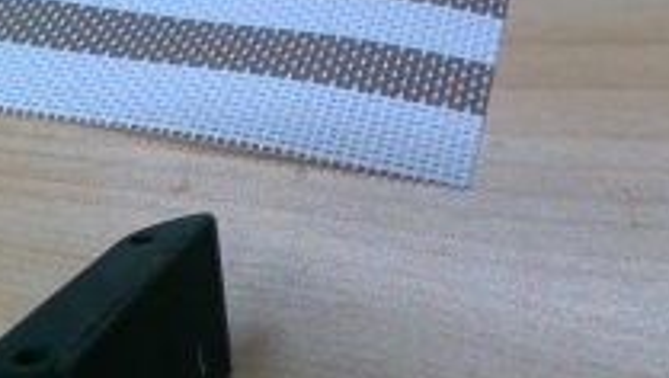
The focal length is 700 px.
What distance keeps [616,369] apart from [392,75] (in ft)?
0.207

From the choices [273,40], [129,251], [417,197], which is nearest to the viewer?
[129,251]

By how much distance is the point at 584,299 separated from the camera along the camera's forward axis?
100 mm

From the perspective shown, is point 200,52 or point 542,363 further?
point 200,52

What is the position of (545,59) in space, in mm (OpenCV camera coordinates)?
(38, -24, 123)

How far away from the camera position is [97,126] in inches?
5.06

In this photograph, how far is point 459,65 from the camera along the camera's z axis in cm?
12.4

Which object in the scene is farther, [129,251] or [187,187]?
[187,187]

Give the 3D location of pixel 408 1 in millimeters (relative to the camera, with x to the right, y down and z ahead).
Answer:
(14, -36, 134)

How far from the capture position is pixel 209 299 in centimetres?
8.4

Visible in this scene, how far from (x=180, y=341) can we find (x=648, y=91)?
0.088 metres

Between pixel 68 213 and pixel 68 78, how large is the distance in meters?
0.028

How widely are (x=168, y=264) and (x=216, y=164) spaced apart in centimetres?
4.7

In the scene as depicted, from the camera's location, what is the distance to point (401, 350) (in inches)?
3.95

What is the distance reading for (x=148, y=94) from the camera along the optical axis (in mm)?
130

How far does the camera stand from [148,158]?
0.123 meters

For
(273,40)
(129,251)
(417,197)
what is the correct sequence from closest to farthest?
1. (129,251)
2. (417,197)
3. (273,40)

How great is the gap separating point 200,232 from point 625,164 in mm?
70

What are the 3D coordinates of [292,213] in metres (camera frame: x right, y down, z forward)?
(-0.006, 0.004, 0.114)

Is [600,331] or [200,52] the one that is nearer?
[600,331]

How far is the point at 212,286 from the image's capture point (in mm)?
85

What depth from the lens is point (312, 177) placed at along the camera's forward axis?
117 mm
